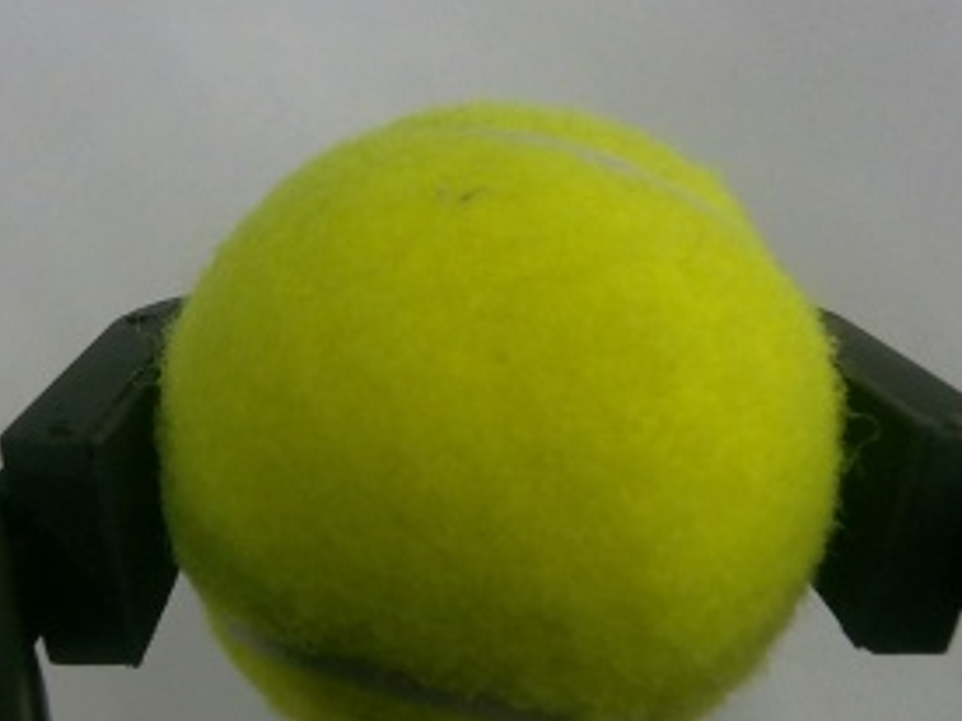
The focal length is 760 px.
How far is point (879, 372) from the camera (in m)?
0.083
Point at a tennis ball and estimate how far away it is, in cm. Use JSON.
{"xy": [501, 386], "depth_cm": 6.2}
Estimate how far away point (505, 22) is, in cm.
16.6
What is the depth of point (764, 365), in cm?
6.8
